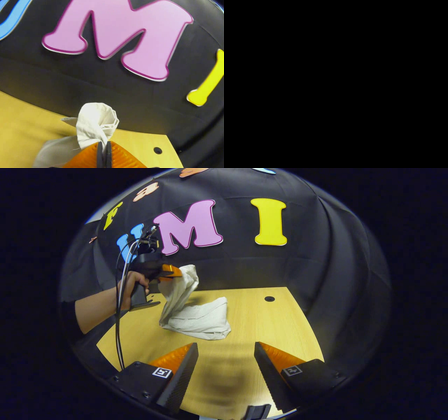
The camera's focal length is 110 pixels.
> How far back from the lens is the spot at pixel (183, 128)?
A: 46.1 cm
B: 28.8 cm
A
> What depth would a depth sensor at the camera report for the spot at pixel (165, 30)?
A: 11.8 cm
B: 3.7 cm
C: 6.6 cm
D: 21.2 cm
D
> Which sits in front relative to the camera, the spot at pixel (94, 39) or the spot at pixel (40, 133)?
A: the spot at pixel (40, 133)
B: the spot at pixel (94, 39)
B
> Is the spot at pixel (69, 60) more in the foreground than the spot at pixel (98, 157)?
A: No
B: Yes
A
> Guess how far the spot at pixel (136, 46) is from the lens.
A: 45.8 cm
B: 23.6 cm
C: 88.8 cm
B
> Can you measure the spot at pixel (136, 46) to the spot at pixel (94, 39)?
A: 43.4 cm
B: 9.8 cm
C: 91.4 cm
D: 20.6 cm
B
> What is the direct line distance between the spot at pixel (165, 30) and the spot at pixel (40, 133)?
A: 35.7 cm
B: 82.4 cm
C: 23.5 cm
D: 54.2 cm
D
